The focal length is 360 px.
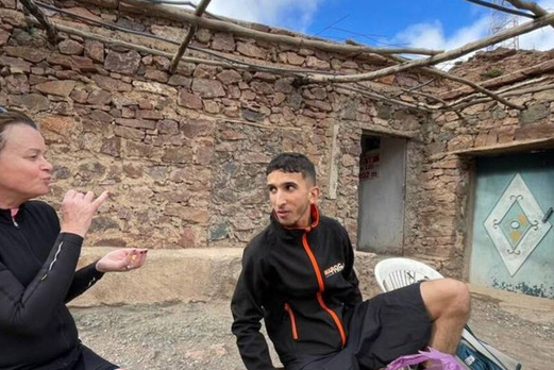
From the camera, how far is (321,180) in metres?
4.96

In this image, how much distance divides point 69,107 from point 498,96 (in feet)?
16.0

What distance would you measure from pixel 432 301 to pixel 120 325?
2571mm

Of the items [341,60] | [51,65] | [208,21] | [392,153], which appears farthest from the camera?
[392,153]

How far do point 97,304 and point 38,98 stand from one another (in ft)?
6.98

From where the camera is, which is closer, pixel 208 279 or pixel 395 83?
pixel 208 279

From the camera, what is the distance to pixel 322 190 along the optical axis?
16.4 feet

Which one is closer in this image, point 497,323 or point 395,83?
point 497,323

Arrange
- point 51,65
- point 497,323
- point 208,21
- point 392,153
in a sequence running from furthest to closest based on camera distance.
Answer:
point 392,153 > point 497,323 > point 51,65 > point 208,21

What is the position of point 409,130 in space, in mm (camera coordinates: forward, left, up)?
(5941, -2023, 849)

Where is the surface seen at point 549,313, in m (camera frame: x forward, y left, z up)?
(4.68, -3.17, -1.51)

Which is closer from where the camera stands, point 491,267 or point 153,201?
point 153,201

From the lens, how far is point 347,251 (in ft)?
6.13

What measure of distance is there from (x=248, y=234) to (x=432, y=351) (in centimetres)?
328

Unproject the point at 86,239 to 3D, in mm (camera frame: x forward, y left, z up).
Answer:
(3663, 2036, -584)

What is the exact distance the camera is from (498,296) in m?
5.37

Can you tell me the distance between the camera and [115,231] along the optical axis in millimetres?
3772

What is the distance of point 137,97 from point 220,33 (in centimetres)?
127

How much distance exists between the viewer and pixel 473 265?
603 centimetres

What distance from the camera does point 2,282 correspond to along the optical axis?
3.17ft

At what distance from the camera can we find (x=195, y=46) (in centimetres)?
410

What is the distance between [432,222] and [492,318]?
72.4 inches

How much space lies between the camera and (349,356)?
1619 mm
